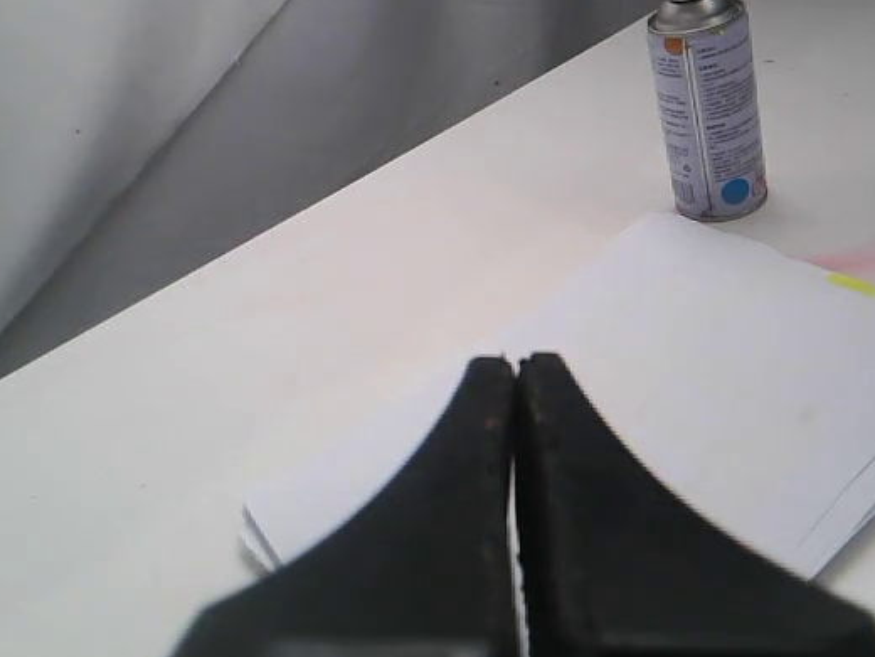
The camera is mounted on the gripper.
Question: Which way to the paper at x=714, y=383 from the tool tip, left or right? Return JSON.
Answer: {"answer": "right"}

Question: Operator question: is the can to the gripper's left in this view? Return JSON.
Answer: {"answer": false}

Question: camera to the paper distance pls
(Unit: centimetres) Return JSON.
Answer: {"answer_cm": 41.2}

